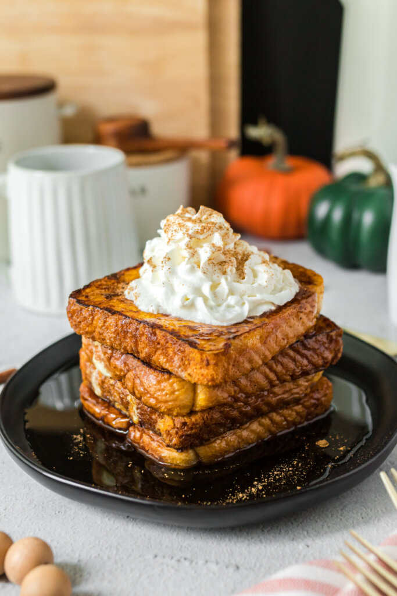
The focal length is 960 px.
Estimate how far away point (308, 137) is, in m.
0.898
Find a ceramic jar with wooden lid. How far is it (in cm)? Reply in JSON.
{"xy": [156, 188], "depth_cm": 78.3}
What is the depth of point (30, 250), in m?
0.677
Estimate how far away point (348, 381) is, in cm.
56.1
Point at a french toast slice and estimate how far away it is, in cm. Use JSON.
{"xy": [228, 391], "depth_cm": 49.3}
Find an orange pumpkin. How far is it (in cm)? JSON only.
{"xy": [269, 188], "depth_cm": 81.2}
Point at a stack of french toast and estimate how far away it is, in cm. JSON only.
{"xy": [203, 371], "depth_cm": 47.8}
